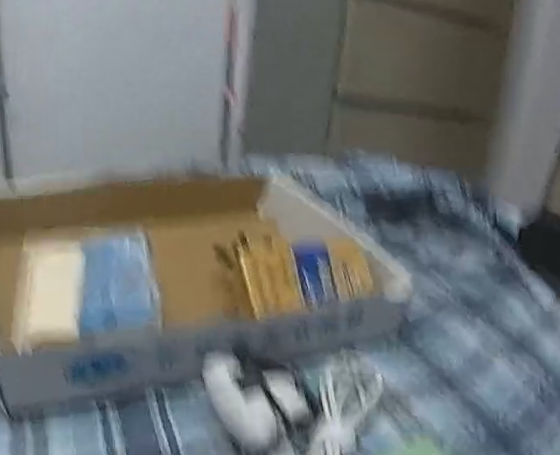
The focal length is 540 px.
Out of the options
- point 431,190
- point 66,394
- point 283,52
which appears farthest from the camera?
point 283,52

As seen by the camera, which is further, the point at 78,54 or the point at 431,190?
the point at 78,54

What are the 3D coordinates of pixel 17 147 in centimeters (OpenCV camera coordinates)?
(-68.7, -24.0, 132.1)

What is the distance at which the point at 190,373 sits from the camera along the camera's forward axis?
0.845 ft

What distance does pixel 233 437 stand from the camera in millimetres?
220

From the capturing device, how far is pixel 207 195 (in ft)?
1.424

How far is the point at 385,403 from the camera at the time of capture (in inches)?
11.05

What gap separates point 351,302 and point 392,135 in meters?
1.031

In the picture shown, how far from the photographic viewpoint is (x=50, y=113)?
4.361 feet

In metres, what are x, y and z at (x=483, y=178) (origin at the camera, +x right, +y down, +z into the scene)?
(0.651, -0.175, 1.635)

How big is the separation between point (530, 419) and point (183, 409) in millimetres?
205

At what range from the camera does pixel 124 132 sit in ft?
4.776

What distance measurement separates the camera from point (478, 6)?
1.203 meters

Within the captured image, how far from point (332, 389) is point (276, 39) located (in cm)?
127.1

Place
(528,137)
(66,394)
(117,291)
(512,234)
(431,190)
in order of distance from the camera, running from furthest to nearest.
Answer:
(528,137), (431,190), (512,234), (117,291), (66,394)

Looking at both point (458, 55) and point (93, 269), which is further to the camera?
point (458, 55)

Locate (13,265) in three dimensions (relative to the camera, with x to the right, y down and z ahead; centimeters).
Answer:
(-17.7, 2.1, 32.9)

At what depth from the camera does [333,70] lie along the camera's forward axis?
3.824 feet

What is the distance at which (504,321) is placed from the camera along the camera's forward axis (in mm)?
389

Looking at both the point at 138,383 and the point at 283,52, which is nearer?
the point at 138,383

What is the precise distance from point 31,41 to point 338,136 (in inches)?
31.50

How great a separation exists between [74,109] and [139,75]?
0.200m

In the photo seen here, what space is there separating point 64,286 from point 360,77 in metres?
0.974
